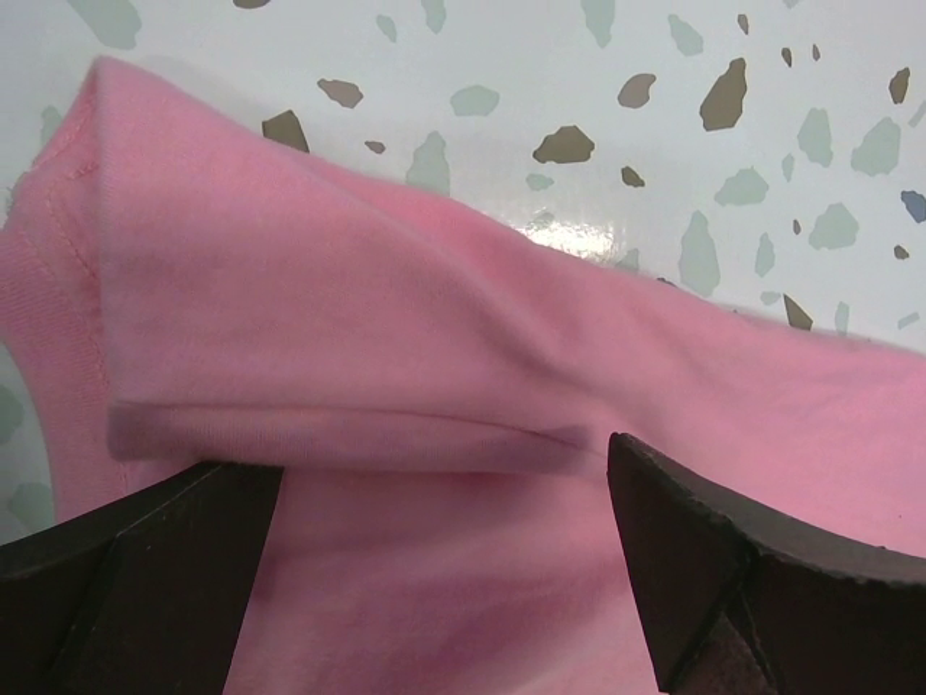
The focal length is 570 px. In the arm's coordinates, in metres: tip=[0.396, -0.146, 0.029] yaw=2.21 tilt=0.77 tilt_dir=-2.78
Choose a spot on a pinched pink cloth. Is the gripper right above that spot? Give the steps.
Pinched pink cloth: pixel (220, 296)
Where the gripper would land: (438, 442)
Error right in the image ≈ -0.052 m
Error up in the image ≈ 0.039 m
Image right, in the arm's axes = (cos(yaw), sin(yaw)) = (cos(2.21), sin(2.21)) = (-0.597, 0.803)
Image up, in the arm's axes = (-sin(yaw), cos(yaw)) = (-0.803, -0.597)
Move = error right × image right + error up × image up = -0.052 × (-0.597, 0.803) + 0.039 × (-0.803, -0.597) = (0.000, -0.065) m
Goal = tip + move = (0.396, -0.146) + (0.000, -0.065) = (0.396, -0.211) m
Distance to move = √(0.000² + (-0.065)²) = 0.065 m
Lined up (within 0.02 m)? 0.065 ≥ 0.02, so no
